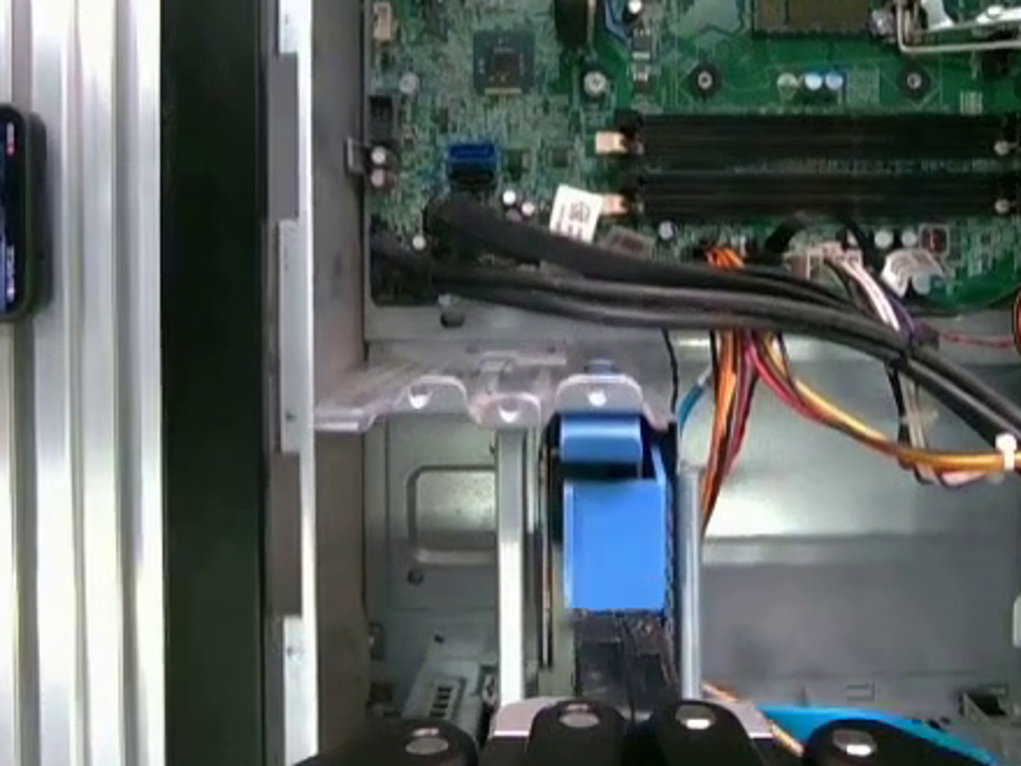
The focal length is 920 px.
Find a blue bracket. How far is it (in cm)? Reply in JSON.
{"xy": [618, 488], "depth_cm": 18.6}
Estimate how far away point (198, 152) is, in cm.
17.0
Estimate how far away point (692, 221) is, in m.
0.32
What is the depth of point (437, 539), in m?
0.34
